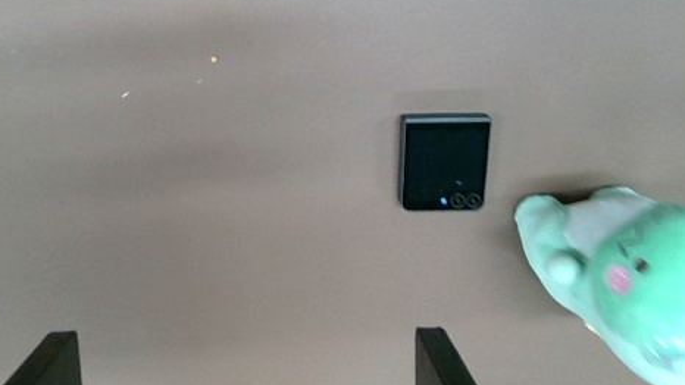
Prompt: How far am I from the green toy located at (659, 294), measured at the fingertips?
Response: 29.5 cm

